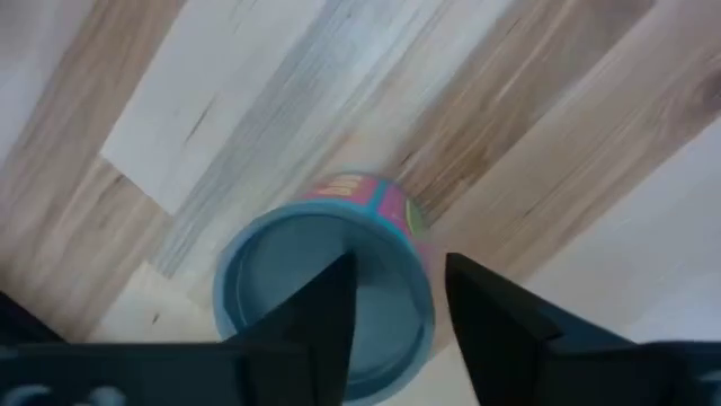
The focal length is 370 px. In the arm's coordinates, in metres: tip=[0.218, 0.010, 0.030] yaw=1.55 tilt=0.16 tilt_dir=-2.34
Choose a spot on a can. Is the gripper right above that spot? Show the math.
Can: pixel (356, 214)
Where the gripper would land: (397, 270)
Error right in the image ~ -0.010 m
Error up in the image ~ 0.021 m
Image right, in the arm's axes = (cos(yaw), sin(yaw)) = (cos(1.55), sin(1.55)) = (0.021, 1.000)
Image up, in the arm's axes = (-sin(yaw), cos(yaw)) = (-1.000, 0.021)
Move = error right * image right + error up * image up = -0.010 * (0.021, 1.000) + 0.021 * (-1.000, 0.021) = (-0.021, -0.010) m
Target = tip + move = (0.218, 0.010) + (-0.021, -0.010) = (0.197, 0.000) m
Length of the move = sqrt((-0.021)**2 + (-0.010)**2) = 0.023 m
Lined up (within 0.02 m)? 0.023 >= 0.02, so no
